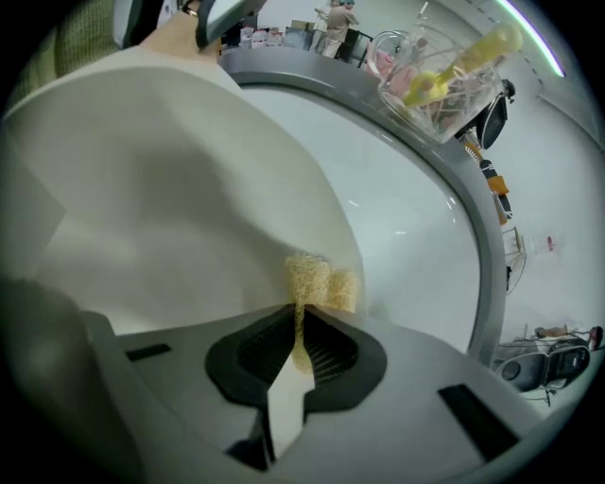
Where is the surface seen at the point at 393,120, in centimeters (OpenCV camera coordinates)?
(7.4, -9.5, 8.5)

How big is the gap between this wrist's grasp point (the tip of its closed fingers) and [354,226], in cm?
8.9

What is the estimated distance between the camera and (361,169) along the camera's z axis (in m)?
0.112

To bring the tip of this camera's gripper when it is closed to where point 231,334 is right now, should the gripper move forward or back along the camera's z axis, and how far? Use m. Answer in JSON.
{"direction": "back", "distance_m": 0.050}

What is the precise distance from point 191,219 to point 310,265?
114 millimetres

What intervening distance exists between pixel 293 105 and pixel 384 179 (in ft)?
0.338

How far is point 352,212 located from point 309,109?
0.332 ft

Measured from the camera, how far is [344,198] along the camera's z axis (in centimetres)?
12.5

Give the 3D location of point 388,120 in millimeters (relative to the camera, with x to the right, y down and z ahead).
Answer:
(70, -95, 86)

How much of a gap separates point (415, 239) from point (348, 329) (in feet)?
0.371

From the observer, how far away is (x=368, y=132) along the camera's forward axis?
0.328ft

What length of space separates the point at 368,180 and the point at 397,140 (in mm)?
46

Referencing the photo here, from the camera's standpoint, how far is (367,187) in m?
0.117

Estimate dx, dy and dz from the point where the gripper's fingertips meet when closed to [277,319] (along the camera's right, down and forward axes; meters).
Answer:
(-0.010, 0.001, -0.022)

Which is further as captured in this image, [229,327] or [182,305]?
[182,305]

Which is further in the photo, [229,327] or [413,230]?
[413,230]

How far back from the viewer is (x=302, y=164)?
11.4 cm

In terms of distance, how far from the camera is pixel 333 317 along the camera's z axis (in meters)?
0.084

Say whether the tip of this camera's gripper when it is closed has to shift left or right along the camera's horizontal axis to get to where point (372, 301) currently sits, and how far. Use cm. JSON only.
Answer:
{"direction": "right", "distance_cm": 8.8}

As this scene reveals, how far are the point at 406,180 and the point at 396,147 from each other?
0.099 feet

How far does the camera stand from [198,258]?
4.26 inches

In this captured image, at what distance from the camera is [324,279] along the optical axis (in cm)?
12.6

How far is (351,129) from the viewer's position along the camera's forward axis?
0.101 m

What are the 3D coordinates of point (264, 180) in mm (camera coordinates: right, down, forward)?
(-32, -48, 112)
